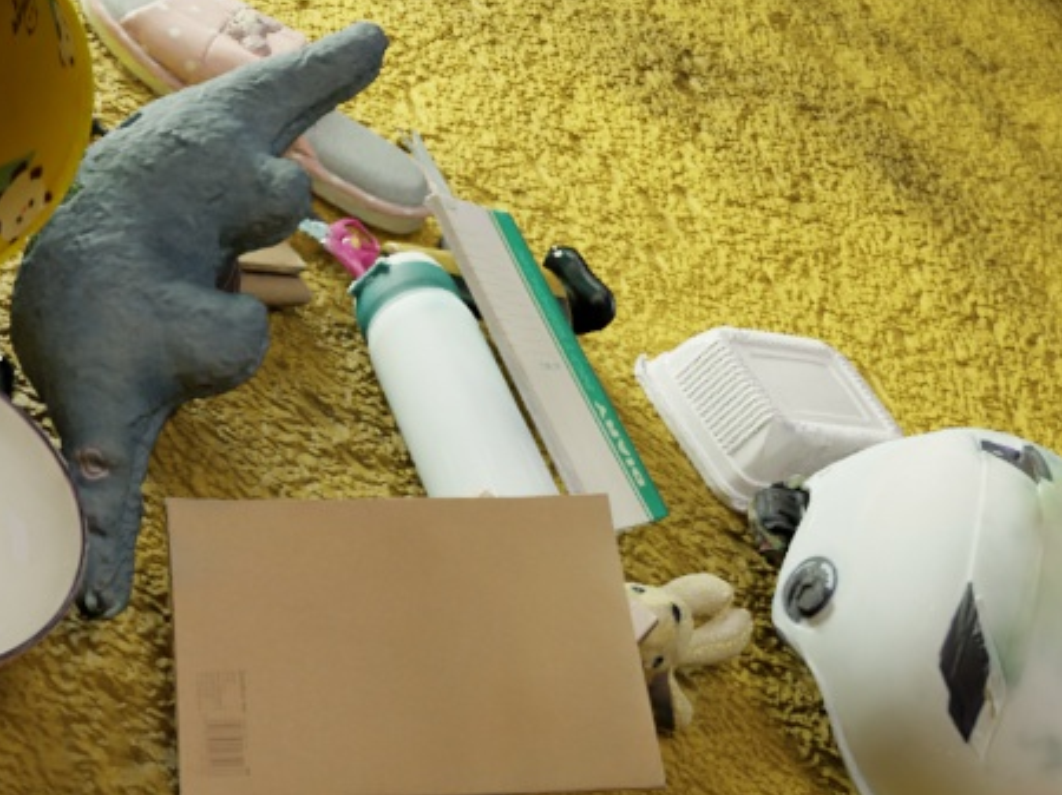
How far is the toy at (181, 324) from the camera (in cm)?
104.4
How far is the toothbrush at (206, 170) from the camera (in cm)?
130.3
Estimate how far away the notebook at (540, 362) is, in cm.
124.0
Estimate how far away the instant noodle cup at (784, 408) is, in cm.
141.1
